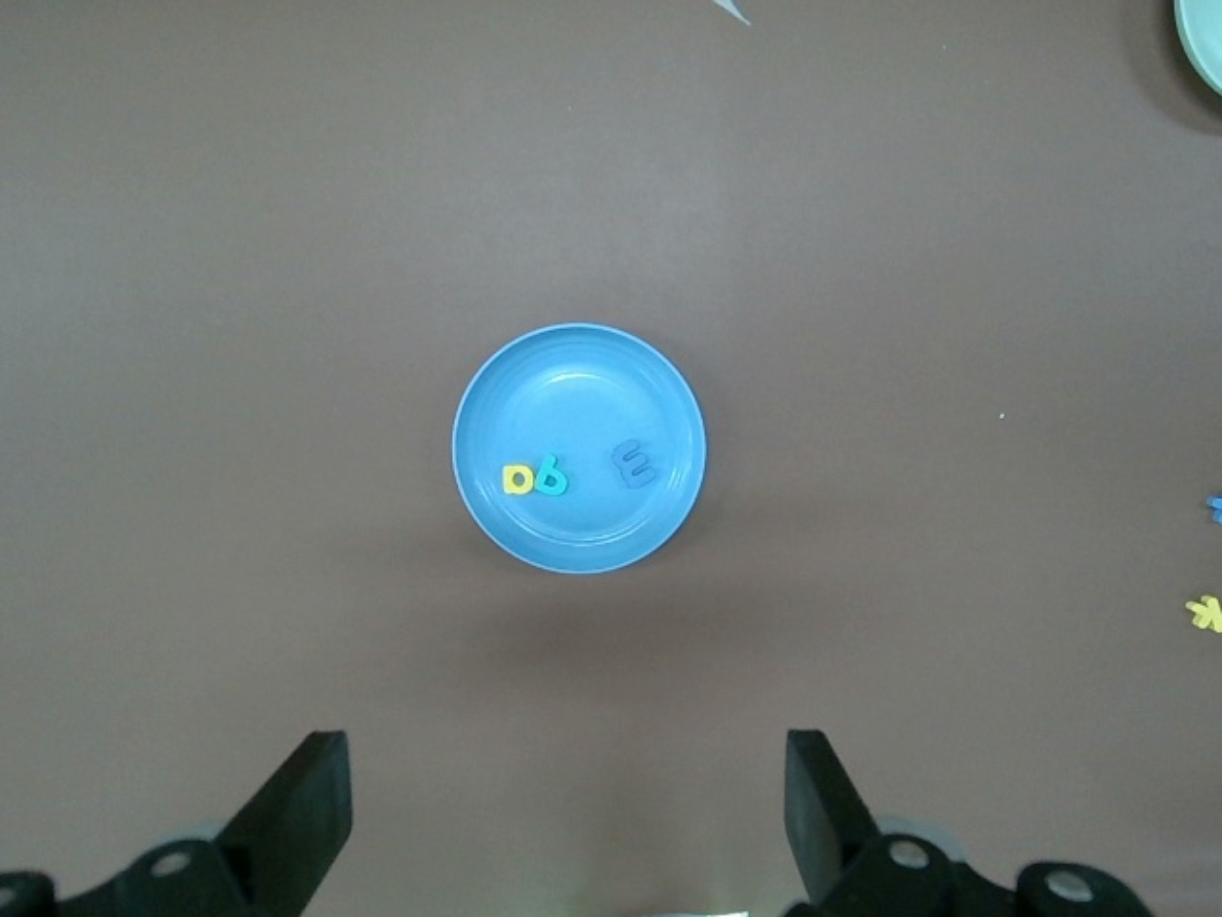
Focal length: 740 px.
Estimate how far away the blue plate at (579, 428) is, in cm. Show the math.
Actual size: about 19.6 cm
Edges: (453, 447), (705, 447)
Apparent size = 705 - 453 = 252 px
Depth = focal length * actual size / apparent size = 740 * 19.6 / 252 = 57.6 cm
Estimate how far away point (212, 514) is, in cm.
60.7
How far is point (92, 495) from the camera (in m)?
0.60
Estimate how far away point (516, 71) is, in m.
0.55
